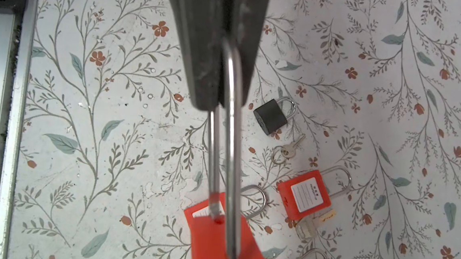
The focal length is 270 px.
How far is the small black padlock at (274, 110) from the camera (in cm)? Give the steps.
Actual size ≈ 3.2 cm
Opposite edges: (268, 101), (284, 125)
Apparent size = √((284 − 268)² + (125 − 101)²) = 29 px
Distance = focal length × actual size ÷ apparent size = 270 × 3.2 ÷ 29 = 29.8 cm
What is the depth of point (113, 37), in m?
0.306
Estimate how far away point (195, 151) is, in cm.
29.6
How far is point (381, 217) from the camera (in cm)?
32.1
